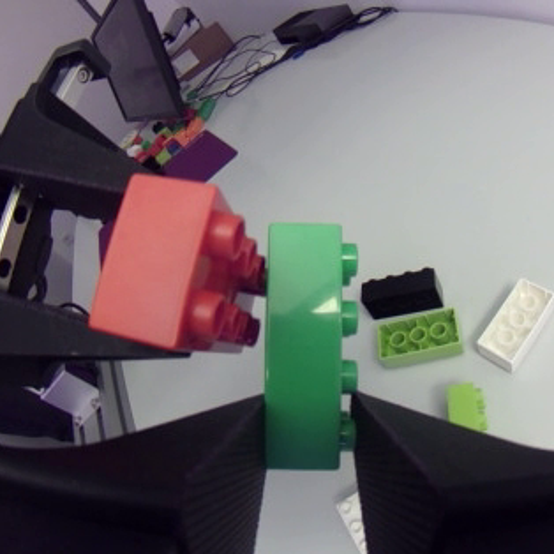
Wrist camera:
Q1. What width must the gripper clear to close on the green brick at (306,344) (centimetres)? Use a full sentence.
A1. The width across the green brick at (306,344) works out to 2.2 cm.

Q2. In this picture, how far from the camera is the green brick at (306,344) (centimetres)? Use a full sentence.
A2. The z-distance from the camera to the green brick at (306,344) is 11.8 cm.

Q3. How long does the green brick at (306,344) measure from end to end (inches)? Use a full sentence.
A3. Physically, the green brick at (306,344) is about 2.9 in in length.

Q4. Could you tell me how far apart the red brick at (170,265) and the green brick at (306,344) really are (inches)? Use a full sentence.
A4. Going straight from the red brick at (170,265) to the green brick at (306,344) covers 2.3 in.

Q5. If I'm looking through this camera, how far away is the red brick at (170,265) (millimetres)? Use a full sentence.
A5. The distance from the camera to the red brick at (170,265) is 68 mm.

